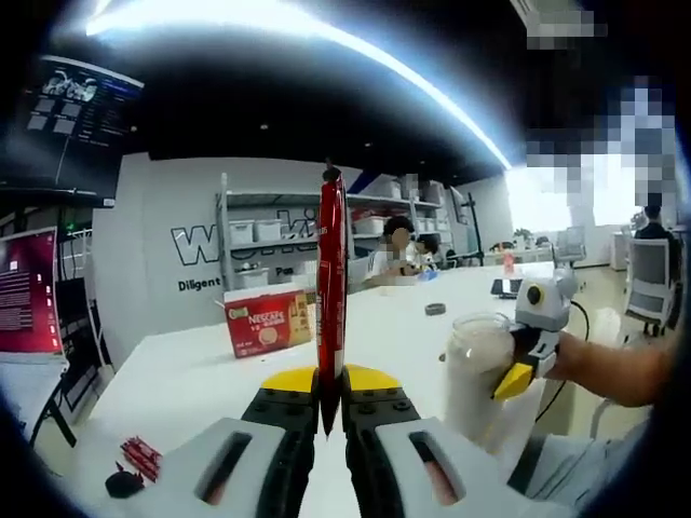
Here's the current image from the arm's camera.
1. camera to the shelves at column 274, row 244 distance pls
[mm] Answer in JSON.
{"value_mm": 2377}
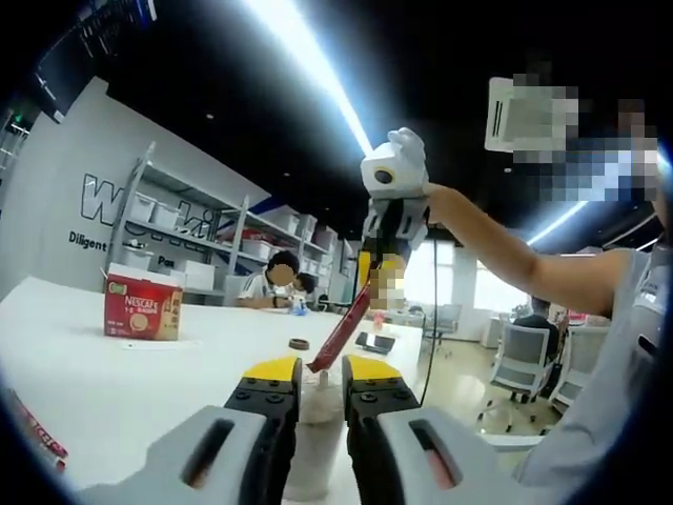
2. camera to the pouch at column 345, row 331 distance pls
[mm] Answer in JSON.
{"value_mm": 200}
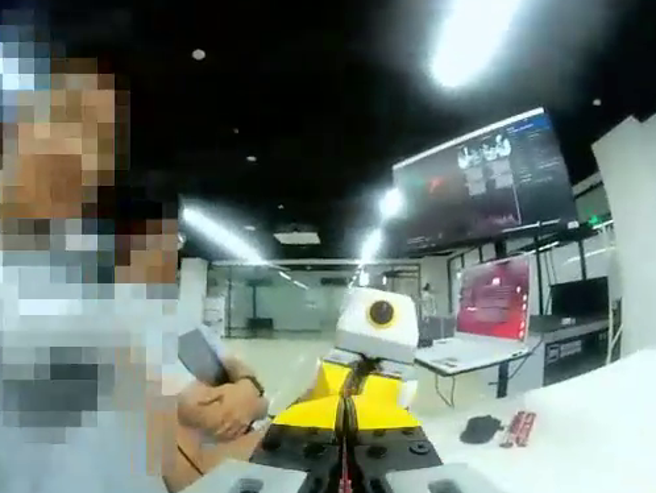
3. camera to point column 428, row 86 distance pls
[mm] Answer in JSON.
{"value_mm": 1864}
